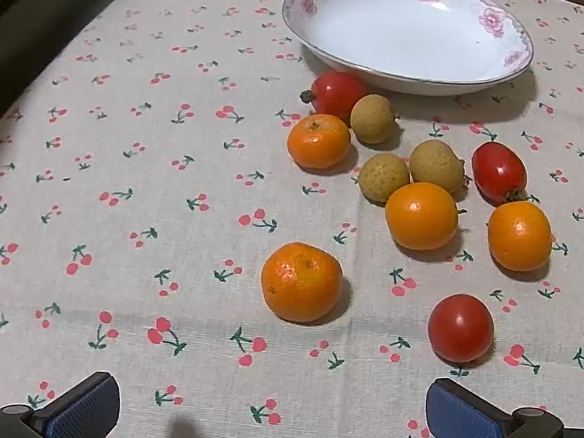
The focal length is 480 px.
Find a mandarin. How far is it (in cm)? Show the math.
Pixel: (300, 277)
Edges: (261, 269), (339, 297)
Span in pixels = sqrt((339 - 261)**2 + (297 - 269)**2) = 83 px
Real span ~ 3.5 cm
Distance = focal length * real span / span in pixels = 480 * 3.5 / 83 = 20.2 cm
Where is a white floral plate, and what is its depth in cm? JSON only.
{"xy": [413, 33], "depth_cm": 33.5}
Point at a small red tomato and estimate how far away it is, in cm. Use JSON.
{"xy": [459, 321], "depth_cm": 18.2}
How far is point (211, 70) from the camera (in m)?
0.317
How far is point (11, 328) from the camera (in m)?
0.209
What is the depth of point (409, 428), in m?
0.181
